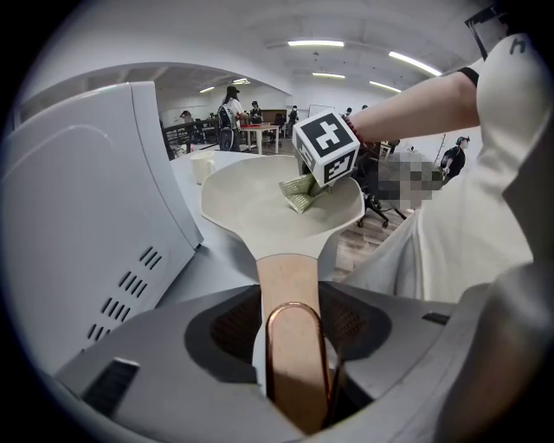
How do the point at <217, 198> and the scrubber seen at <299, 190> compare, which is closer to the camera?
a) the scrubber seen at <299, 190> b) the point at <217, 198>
b
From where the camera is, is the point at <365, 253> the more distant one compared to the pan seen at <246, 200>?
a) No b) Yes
b
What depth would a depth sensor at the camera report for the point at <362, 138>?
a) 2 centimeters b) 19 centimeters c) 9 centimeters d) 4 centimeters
b
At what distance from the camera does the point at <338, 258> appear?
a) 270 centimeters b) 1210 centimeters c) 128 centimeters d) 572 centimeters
c
